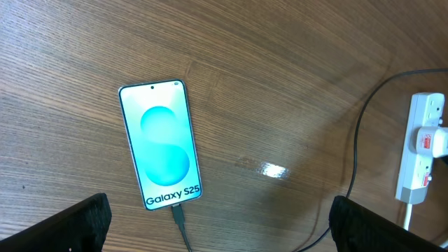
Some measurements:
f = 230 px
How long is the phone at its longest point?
14.4 centimetres
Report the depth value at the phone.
24.7 centimetres
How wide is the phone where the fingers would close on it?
6.9 centimetres
